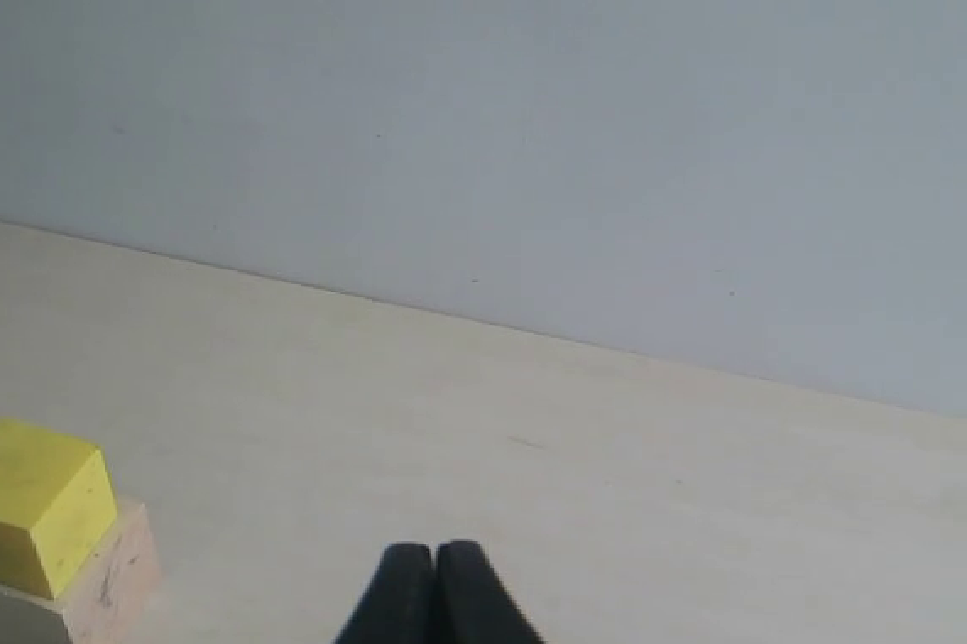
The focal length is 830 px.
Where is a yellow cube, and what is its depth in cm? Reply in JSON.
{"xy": [29, 506], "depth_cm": 41.1}
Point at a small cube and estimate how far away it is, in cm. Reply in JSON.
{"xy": [66, 634], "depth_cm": 45.1}
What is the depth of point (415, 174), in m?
0.692
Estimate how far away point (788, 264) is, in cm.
65.7
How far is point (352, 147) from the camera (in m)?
0.691
